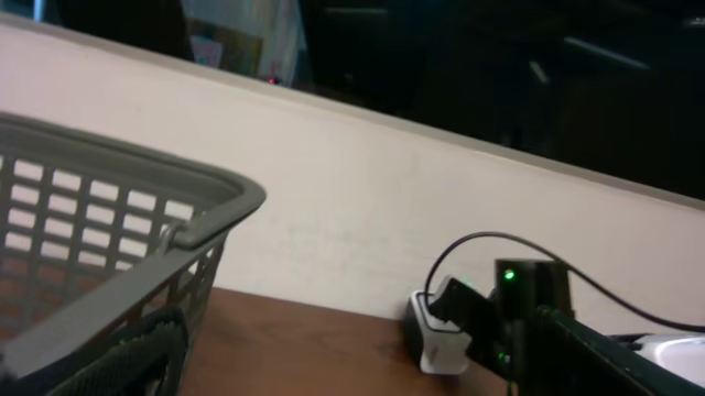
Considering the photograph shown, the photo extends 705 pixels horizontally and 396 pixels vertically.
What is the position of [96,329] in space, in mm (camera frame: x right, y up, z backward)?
(-82, -41, -112)

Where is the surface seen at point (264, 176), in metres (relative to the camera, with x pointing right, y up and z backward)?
(-0.154, 0.038, -0.611)

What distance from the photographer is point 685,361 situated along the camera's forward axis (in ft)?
0.862

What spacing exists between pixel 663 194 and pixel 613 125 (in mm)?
178

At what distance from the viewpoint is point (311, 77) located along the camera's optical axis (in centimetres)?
64.2

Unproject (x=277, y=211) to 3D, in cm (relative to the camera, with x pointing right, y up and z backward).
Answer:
(-13.6, -2.3, -62.5)

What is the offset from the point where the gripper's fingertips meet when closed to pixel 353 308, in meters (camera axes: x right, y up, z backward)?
(-0.003, -0.175, -0.583)

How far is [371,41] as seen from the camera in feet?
2.097

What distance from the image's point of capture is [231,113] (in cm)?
58.9

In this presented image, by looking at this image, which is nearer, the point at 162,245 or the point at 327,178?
the point at 162,245

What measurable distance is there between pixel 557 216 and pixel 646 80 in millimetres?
328

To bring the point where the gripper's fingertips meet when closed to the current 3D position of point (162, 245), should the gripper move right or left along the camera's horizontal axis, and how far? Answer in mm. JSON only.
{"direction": "left", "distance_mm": 90}

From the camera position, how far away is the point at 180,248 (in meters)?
0.174

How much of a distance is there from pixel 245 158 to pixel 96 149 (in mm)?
288

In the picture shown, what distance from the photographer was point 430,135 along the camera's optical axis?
2.123 ft

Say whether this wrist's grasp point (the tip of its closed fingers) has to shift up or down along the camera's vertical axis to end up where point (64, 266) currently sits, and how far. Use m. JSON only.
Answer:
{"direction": "down", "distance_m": 0.031}

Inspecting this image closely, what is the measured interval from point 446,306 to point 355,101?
39.1 cm

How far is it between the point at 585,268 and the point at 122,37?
3.144 feet

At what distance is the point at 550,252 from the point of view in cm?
69.7

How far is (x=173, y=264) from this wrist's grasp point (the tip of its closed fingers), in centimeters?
10.3

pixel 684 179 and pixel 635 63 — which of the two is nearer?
pixel 635 63

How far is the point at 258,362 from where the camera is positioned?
0.488 m

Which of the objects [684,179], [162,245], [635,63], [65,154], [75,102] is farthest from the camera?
[684,179]

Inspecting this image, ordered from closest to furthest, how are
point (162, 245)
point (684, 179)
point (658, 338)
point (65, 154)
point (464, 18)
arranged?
point (162, 245)
point (658, 338)
point (65, 154)
point (464, 18)
point (684, 179)

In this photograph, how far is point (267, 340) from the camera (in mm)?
538

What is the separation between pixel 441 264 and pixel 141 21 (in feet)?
2.228

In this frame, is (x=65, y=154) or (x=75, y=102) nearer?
(x=65, y=154)
